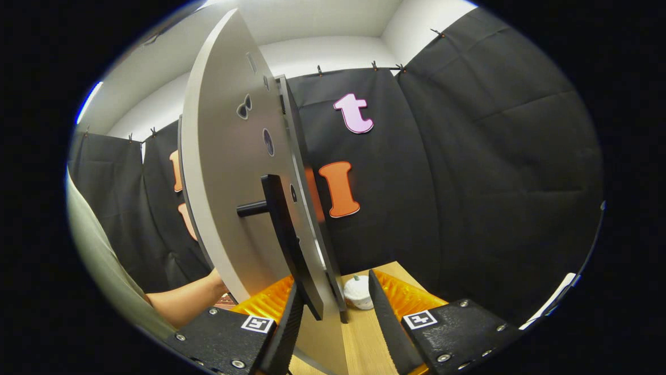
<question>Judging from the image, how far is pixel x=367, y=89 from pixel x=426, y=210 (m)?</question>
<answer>0.695m.</answer>
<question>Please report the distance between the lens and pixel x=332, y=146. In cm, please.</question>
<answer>70.5cm.</answer>
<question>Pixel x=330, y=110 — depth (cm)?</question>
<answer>70.8cm.</answer>
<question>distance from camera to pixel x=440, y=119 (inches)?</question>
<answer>27.5in.</answer>
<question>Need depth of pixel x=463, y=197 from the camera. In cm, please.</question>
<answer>68.6cm.</answer>
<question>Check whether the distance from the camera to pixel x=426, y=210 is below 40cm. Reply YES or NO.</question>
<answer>NO.</answer>
